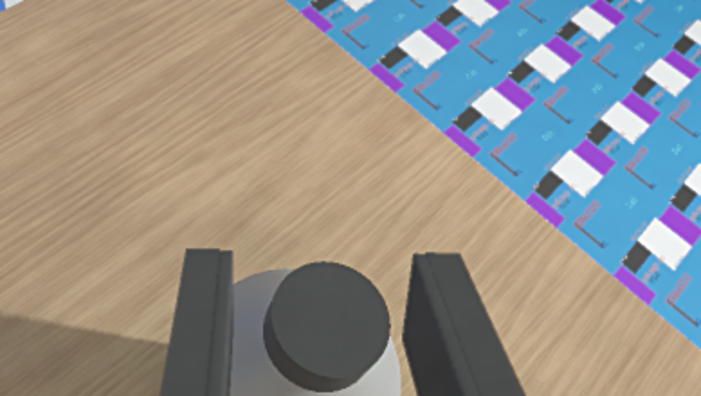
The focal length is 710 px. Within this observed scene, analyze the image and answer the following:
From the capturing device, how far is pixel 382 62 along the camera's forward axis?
4.608ft

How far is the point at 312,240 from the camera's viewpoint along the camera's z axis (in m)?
0.344

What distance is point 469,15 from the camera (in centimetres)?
153.5

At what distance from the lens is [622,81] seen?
1.546m

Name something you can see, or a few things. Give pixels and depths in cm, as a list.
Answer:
- bottle [303, 384]: 17.7 cm

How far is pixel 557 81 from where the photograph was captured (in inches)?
58.98
